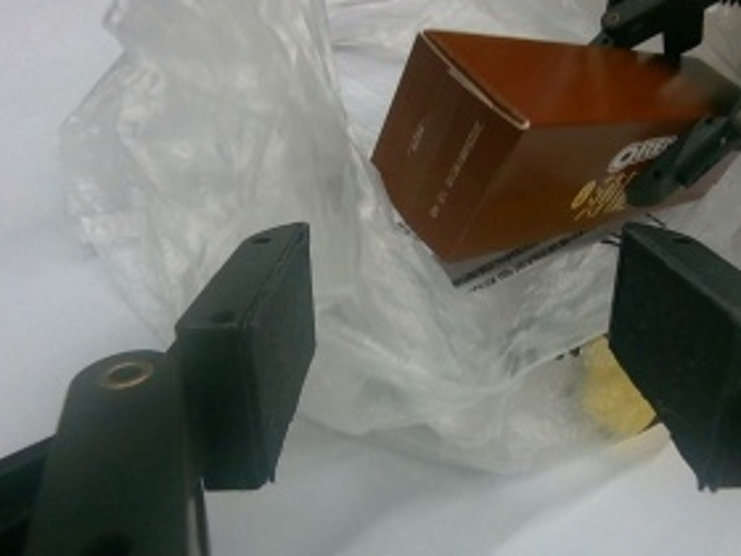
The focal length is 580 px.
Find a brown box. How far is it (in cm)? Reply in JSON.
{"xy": [530, 123], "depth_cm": 16.0}
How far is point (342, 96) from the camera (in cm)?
30.3
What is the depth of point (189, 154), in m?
0.21
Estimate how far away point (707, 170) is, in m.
0.23
